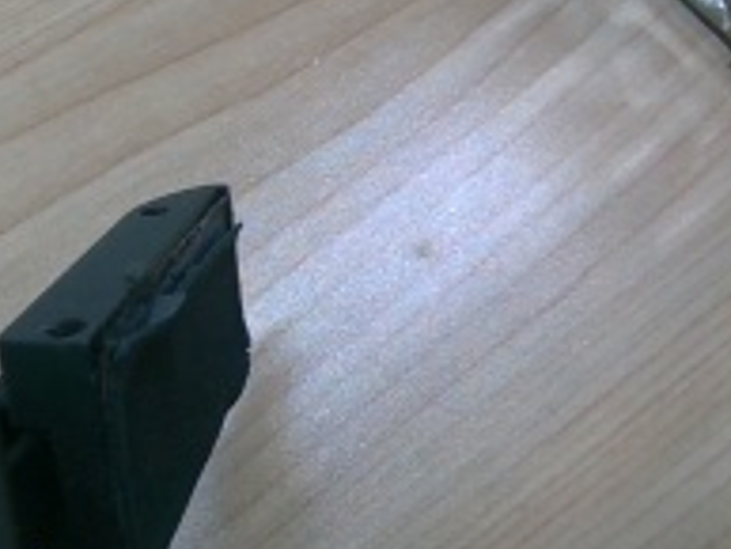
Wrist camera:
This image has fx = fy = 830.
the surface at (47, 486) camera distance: 7.6 cm.
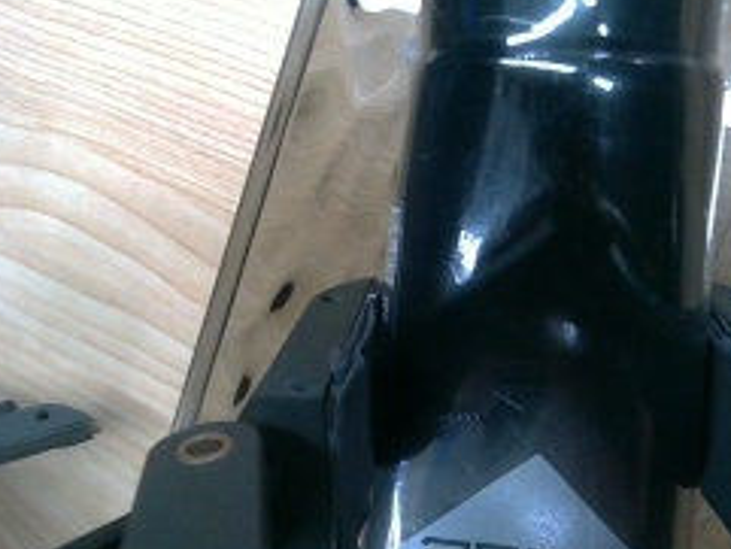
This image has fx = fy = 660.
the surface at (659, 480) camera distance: 7.3 cm.
